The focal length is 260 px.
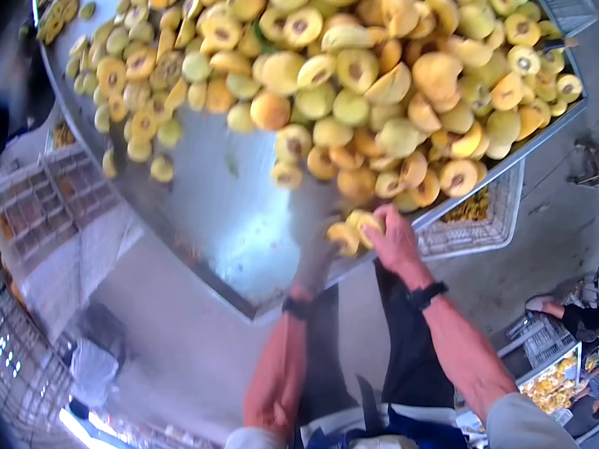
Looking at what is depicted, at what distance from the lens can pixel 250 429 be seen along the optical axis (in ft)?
0.83

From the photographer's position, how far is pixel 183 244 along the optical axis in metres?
0.67

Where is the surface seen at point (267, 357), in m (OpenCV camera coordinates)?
(-0.058, 0.204, 0.365)

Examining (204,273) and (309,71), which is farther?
(204,273)

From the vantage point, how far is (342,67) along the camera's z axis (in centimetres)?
34.0

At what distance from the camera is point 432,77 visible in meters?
0.28

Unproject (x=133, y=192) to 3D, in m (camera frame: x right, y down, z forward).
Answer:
(-0.456, -0.083, 0.597)

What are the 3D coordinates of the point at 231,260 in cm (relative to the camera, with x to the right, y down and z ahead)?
(-18.4, 9.4, 67.4)

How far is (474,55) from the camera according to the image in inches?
9.66

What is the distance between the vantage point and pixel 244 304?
713 mm

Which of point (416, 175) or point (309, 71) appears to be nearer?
point (309, 71)

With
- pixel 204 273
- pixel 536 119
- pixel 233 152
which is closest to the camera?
pixel 536 119

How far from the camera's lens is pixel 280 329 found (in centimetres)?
40.6

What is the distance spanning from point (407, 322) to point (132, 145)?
2.470 feet

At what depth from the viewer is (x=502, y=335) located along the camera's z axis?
46.67 inches

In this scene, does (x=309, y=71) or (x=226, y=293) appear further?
(x=226, y=293)

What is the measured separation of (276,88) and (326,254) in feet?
0.97

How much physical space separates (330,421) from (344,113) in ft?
1.91

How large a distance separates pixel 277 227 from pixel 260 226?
0.135 feet

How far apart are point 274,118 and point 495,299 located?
1415mm

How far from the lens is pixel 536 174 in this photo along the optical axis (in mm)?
733

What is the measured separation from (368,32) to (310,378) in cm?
74.3

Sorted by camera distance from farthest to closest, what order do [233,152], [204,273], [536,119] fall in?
[204,273]
[233,152]
[536,119]
